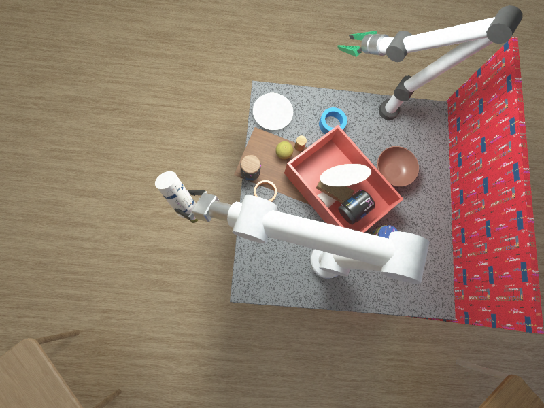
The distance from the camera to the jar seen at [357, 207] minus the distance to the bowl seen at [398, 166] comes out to -0.7 ft.
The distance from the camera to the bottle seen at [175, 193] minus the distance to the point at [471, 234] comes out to -0.8 ft.
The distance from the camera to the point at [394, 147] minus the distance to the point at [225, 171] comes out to -2.4 ft.
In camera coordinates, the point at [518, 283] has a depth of 3.7 ft.
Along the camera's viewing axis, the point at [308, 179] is 5.1 ft out.
